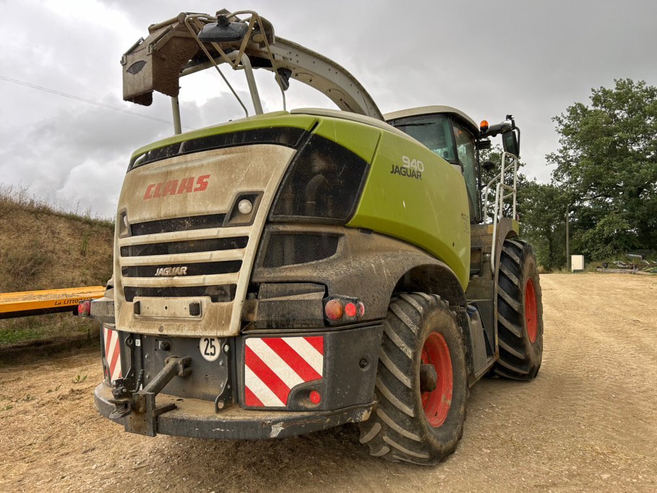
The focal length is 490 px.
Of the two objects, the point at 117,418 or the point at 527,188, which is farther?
the point at 527,188

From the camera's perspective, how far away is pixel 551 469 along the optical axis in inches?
112

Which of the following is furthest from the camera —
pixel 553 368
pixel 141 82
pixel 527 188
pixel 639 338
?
pixel 527 188

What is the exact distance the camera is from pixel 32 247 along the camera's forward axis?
12.1m

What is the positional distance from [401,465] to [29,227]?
504 inches

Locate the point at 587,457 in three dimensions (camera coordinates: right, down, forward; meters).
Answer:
(1.58, 1.29, 3.01)

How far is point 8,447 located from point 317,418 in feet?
8.27

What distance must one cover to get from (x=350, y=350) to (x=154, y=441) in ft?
6.28

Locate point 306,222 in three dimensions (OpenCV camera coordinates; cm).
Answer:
(-12, -12, 257)

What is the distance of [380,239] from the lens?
286 centimetres

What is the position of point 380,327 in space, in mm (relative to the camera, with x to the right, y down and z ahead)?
(278, 430, 2609)

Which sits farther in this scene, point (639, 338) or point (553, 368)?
point (639, 338)

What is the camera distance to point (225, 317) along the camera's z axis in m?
2.46

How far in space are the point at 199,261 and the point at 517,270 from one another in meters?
3.38

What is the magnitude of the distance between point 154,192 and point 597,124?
36248mm

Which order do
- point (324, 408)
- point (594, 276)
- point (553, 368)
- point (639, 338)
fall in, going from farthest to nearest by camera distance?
point (594, 276) > point (639, 338) > point (553, 368) > point (324, 408)

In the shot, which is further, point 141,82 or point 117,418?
point 141,82

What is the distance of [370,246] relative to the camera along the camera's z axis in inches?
109

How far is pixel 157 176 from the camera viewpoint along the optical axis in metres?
2.95

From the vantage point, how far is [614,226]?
3033 centimetres

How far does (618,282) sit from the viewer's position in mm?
18578

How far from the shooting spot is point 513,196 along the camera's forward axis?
5359 mm

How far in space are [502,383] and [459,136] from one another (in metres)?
2.52
